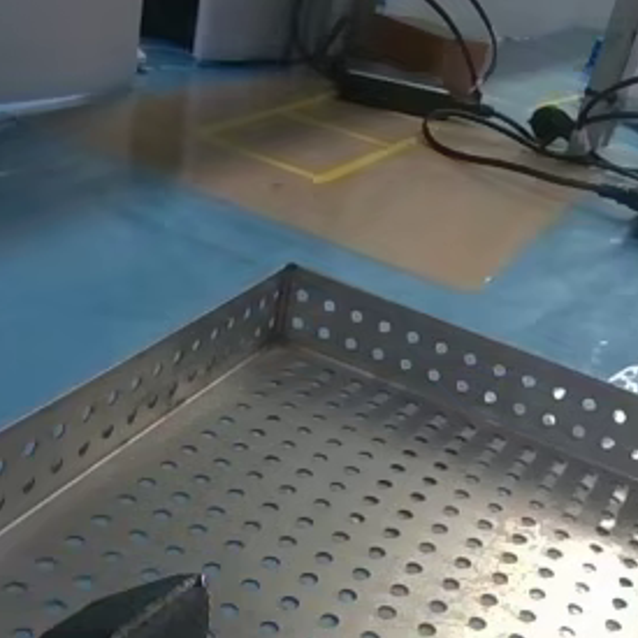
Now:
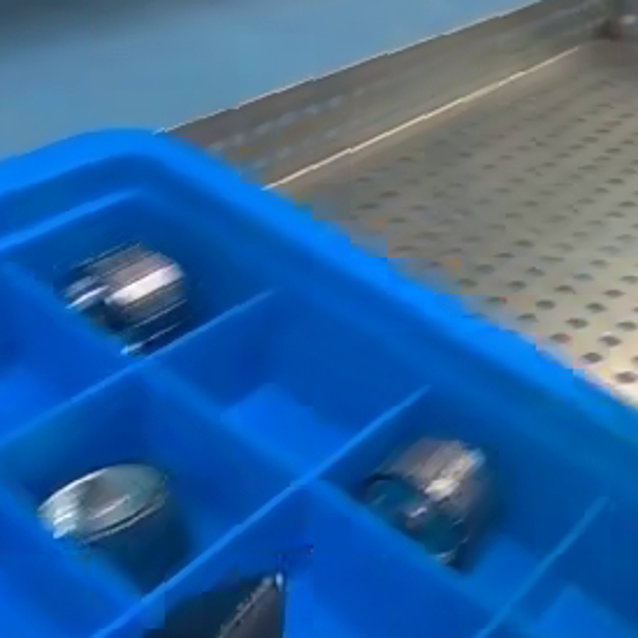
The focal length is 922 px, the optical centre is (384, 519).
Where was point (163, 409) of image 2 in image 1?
out of view
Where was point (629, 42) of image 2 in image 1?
[303, 348]
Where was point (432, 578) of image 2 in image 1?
out of view
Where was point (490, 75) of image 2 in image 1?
[119, 436]
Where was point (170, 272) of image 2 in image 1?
out of view
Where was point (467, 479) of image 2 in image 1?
out of view
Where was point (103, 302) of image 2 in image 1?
out of view
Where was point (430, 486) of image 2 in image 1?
out of view
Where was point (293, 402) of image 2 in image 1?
out of view
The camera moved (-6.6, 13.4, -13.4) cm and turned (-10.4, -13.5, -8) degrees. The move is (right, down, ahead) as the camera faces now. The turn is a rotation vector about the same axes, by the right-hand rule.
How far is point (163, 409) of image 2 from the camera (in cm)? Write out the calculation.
Match in image 1: out of view, so can't triangulate
Depth: about 23.9 cm
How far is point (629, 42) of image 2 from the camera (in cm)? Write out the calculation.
Match in image 1: (303, 348)
Lens distortion: too large to triangulate
Depth: about 57.6 cm
